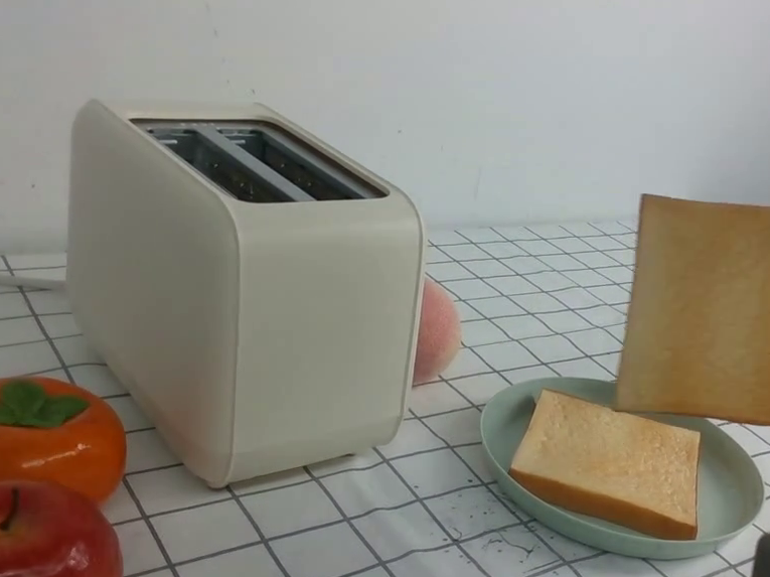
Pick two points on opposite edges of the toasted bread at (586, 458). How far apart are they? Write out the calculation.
True span: about 11.0 cm
Opposite edges: (521, 440), (696, 490)
Span in pixels = sqrt((696 - 521)^2 + (490 - 440)^2) = 182 px
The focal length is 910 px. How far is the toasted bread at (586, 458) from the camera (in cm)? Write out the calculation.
Distance from the camera = focal length * true span / span in pixels = 910 * 11.0 / 182 = 55.0 cm
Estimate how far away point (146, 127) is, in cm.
53.0
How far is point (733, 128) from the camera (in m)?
1.203
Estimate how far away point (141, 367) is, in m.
0.519
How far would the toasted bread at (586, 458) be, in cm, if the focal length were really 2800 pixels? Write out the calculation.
Distance from the camera = focal length * true span / span in pixels = 2800 * 11.0 / 182 = 169.2 cm
